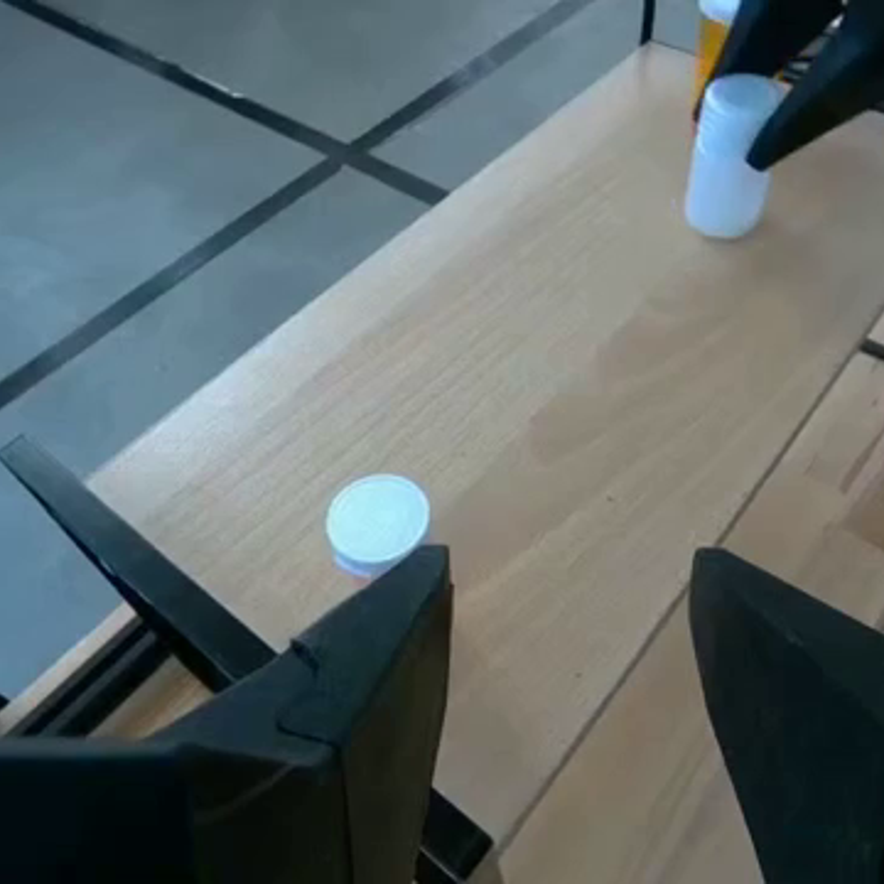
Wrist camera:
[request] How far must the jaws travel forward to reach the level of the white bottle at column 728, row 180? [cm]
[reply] 25.6
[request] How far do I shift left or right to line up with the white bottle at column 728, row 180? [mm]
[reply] right: 79
